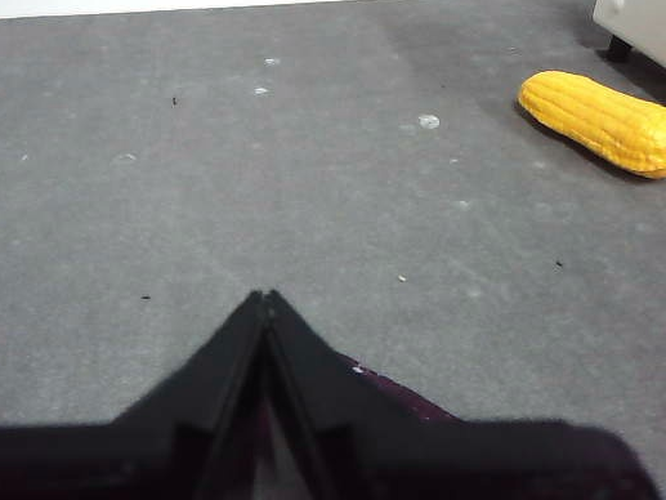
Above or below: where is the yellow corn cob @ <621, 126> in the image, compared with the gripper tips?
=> above
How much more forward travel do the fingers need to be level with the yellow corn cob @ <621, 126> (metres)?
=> 0.254 m
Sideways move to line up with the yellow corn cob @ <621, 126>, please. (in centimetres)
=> 22.3 cm right
